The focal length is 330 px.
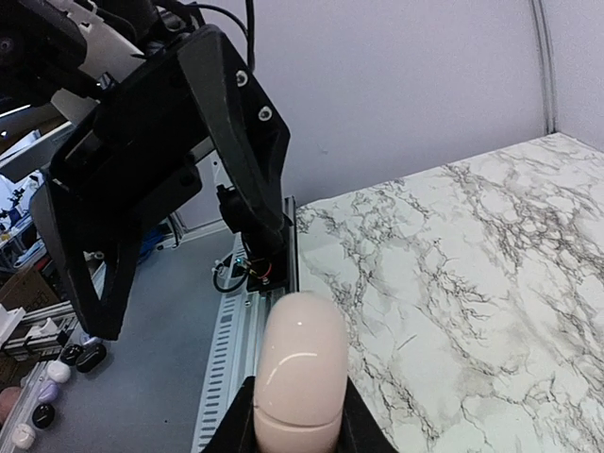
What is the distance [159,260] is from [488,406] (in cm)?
69.6

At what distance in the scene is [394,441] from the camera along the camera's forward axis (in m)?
0.239

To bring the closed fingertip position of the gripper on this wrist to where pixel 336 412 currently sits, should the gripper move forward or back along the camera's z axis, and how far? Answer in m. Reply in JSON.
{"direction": "back", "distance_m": 0.034}

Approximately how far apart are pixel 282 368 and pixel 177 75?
11.6 centimetres

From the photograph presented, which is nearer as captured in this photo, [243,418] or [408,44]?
[243,418]

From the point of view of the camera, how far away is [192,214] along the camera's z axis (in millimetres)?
778

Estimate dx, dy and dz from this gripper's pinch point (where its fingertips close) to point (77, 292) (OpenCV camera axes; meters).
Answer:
(-0.083, -0.026, 0.010)

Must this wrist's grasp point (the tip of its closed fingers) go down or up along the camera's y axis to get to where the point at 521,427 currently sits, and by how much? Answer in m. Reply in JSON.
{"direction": "down", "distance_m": 0.125}

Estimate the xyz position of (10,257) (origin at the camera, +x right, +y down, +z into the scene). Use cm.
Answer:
(-275.1, 31.8, 231.8)

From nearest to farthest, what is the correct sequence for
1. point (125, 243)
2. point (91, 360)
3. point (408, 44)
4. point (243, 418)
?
point (243, 418)
point (125, 243)
point (91, 360)
point (408, 44)

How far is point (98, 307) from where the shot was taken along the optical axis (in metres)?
0.110

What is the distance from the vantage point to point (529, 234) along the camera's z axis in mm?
389

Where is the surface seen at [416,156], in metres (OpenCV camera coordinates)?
(0.289, -0.161, 0.719)

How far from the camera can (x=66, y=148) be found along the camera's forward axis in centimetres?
13.6

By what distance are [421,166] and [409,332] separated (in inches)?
19.73

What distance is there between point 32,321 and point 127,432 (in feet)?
1.831

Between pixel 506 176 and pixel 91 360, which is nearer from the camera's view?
pixel 91 360

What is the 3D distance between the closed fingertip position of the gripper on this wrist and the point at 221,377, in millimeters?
323

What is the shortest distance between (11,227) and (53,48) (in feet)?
12.196

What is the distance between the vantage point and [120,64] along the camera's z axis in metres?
0.125

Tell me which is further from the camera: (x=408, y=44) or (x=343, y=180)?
(x=343, y=180)

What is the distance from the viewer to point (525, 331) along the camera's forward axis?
0.274 metres

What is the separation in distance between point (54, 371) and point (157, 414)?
10.44 inches

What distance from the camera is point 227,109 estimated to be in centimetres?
9.8

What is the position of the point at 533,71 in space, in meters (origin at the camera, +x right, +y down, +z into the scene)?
(0.611, -0.390, 0.607)

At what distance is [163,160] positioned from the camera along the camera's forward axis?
0.507 ft

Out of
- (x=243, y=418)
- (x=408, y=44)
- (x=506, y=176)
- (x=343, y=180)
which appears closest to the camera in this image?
(x=243, y=418)
